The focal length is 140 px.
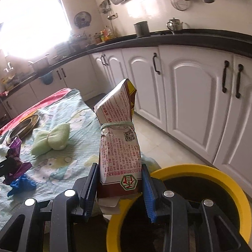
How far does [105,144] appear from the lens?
117mm

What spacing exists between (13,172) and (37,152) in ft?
0.64

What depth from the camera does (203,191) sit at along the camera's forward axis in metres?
0.24

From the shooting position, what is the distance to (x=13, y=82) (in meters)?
1.41

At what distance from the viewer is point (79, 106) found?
0.49 metres

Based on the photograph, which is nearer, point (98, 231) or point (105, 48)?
point (98, 231)

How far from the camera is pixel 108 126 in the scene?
0.13 m

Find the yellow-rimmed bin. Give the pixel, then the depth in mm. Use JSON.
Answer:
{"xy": [227, 178], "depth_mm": 203}

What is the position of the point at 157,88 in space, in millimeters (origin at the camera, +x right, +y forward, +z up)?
(197, 808, 233)

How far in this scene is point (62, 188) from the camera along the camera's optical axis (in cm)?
22.1

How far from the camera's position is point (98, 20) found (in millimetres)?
1746

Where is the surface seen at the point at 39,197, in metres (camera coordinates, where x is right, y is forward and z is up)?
(-0.175, 0.208, -0.144)

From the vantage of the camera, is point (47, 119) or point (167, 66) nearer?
point (47, 119)

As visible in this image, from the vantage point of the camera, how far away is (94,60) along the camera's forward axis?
1.52 meters

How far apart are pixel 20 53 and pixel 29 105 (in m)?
0.93

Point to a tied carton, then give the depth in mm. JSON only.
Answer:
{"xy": [118, 143], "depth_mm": 118}

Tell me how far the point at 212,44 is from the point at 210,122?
35.5 centimetres

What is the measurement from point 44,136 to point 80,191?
0.31 metres

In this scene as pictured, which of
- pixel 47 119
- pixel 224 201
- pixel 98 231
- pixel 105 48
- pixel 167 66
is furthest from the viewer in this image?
pixel 105 48
